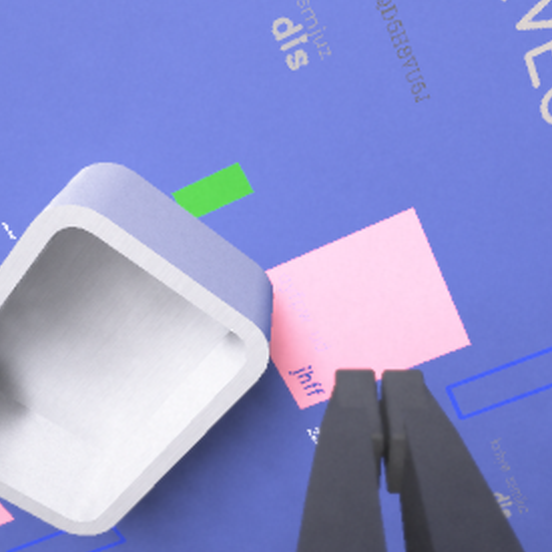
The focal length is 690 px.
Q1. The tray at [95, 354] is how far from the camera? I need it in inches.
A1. 10.7 in.

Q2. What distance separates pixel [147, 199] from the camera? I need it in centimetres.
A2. 23.3 cm.

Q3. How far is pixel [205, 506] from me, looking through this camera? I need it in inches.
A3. 12.2 in.

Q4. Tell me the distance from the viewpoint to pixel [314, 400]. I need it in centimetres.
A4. 28.3 cm.

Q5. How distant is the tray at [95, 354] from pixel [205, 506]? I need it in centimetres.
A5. 9.2 cm.

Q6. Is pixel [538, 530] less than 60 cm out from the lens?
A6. Yes.

